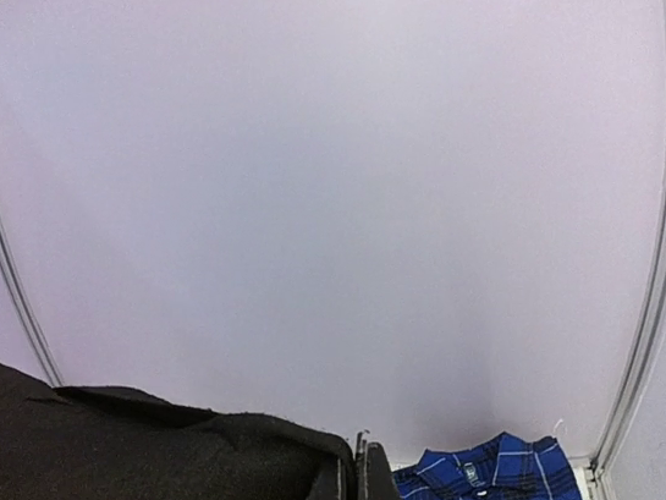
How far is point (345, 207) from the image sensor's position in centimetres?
54.0

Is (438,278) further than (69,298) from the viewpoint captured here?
No

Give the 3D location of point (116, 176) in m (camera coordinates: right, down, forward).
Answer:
(-0.339, -0.116, 0.596)

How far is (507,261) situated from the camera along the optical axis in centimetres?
52.0

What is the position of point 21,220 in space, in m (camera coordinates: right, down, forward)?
(-0.625, -0.061, 0.684)

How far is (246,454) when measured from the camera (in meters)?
0.137

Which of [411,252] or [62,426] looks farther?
[411,252]

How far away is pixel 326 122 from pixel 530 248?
0.306m

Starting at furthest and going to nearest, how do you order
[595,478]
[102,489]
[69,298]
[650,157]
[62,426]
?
[69,298], [595,478], [650,157], [62,426], [102,489]

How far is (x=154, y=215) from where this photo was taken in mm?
608

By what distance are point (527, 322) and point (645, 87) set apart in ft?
1.172

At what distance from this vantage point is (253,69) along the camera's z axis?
0.494 m

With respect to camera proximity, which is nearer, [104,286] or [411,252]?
[411,252]

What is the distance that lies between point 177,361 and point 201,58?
20.31 inches

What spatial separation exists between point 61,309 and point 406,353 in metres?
0.693

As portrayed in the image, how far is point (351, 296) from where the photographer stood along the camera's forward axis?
58.8 cm

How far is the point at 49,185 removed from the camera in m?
0.634

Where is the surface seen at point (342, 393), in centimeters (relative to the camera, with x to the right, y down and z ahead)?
(1.6, 23.3, 66.0)

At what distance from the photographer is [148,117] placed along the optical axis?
54.7 centimetres

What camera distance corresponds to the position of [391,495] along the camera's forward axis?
7.1cm

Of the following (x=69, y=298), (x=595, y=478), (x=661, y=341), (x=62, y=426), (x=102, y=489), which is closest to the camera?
(x=102, y=489)

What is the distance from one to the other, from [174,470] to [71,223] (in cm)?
66.5

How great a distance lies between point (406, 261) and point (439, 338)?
130mm
